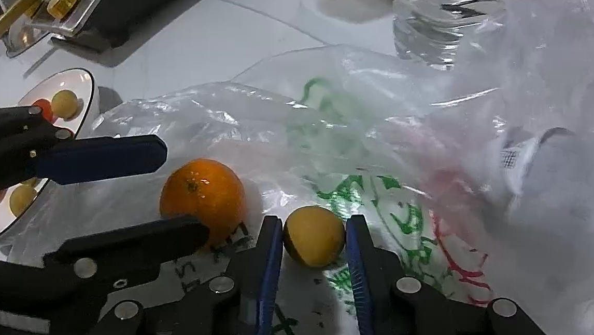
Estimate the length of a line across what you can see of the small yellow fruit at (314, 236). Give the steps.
True size ≈ 2.5 cm
Edges: (314, 205), (314, 268)
Size in the image = 268 − 205 = 63 px
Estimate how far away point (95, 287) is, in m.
0.07
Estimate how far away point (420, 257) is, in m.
0.12
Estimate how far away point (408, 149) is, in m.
0.10
